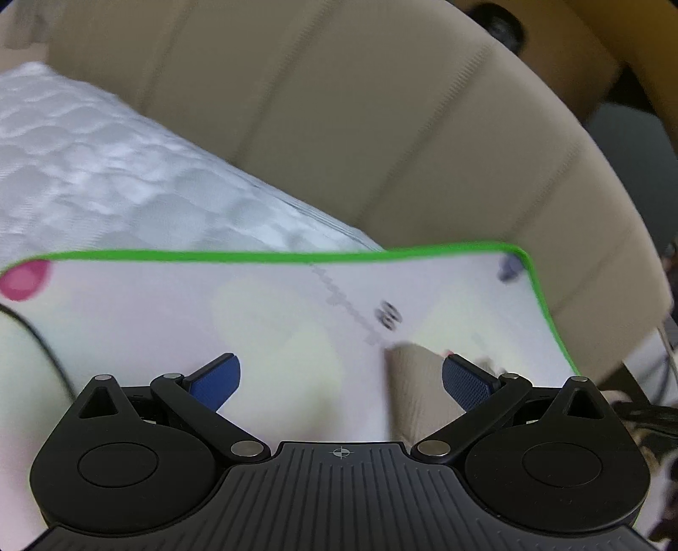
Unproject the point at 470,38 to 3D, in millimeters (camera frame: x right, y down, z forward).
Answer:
(157, -288, 273)

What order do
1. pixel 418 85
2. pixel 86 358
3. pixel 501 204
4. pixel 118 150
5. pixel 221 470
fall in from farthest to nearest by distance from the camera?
pixel 501 204 > pixel 418 85 > pixel 118 150 > pixel 86 358 > pixel 221 470

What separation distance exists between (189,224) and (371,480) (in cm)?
26.4

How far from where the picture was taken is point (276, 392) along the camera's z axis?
19.3 cm

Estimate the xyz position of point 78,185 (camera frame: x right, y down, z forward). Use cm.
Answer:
(-23.4, -8.5, 20.4)

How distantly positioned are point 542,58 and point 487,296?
784 mm

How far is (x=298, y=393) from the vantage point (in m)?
0.202

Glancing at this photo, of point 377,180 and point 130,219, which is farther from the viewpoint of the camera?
point 377,180

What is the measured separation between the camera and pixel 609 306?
0.431 m

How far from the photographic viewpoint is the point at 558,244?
1.286ft

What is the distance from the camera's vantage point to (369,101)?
330 mm

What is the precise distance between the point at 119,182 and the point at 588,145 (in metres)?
0.575

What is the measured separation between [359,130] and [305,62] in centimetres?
10.8

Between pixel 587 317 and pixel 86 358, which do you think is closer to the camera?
pixel 86 358

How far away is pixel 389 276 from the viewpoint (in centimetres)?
33.7

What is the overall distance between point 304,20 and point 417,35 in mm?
133

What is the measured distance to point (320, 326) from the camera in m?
0.253

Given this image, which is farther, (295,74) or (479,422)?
(295,74)

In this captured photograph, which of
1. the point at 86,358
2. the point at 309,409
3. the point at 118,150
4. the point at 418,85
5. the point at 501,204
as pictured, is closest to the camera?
the point at 86,358

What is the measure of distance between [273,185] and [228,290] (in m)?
0.218

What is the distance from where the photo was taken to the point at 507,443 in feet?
0.192

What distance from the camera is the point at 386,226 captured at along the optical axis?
1.347ft

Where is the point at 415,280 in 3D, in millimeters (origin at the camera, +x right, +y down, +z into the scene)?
(86, 1, 354)
